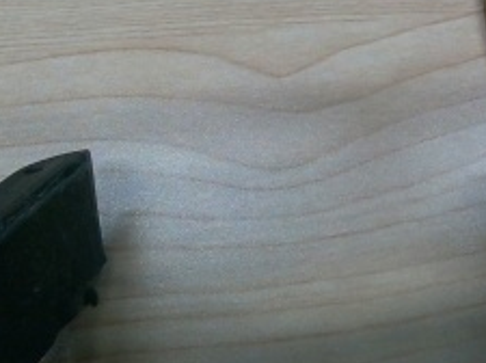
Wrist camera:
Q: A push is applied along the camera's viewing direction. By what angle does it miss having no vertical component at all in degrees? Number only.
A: 68
